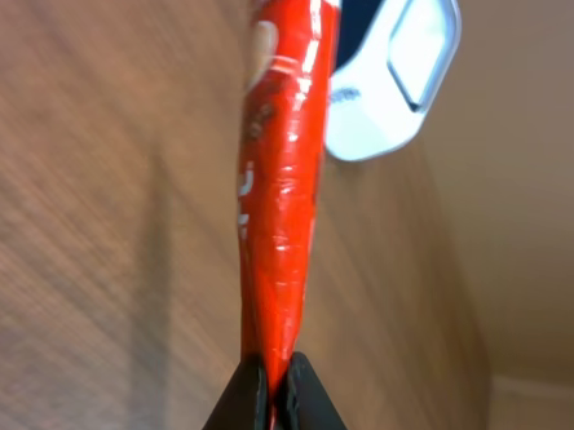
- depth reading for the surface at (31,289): 14.2 centimetres
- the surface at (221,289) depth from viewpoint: 21.9 centimetres
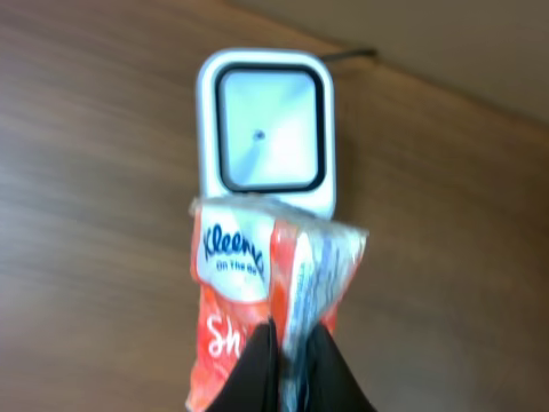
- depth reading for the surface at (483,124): 36.7 centimetres
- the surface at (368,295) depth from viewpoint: 30.7 centimetres
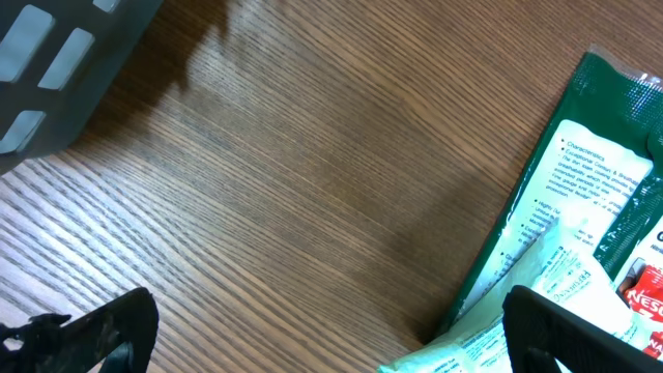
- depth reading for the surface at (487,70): 18.1 centimetres
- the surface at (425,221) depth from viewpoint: 18.8 centimetres
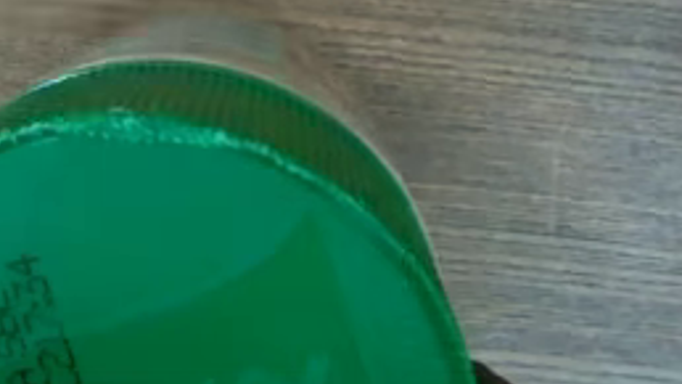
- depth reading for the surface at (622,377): 19.8 centimetres
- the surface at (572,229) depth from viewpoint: 18.9 centimetres
